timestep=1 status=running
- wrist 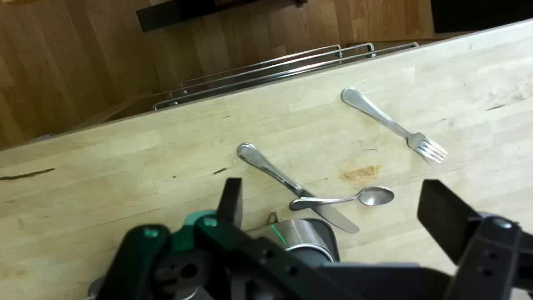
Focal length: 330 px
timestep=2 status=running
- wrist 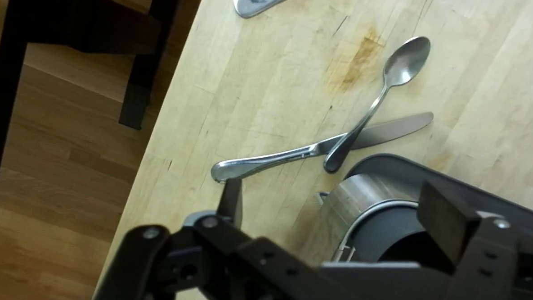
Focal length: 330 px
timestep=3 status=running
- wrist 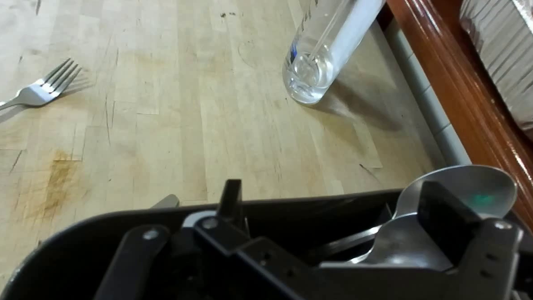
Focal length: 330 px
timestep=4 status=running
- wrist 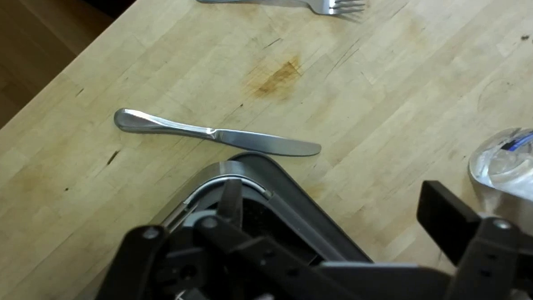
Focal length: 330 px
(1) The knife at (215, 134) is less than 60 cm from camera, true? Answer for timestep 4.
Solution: Yep
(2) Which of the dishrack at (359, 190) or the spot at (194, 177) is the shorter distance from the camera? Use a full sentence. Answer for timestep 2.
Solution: Comparing the dishrack at (359, 190) with the spot at (194, 177), the nearer to the camera is the dishrack at (359, 190).
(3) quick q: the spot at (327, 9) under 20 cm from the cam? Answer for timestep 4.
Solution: Nope
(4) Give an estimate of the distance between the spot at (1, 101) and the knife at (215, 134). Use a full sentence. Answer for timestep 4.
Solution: The knife at (215, 134) lies at a distance from the spot at (1, 101) of about 118.8 cm.
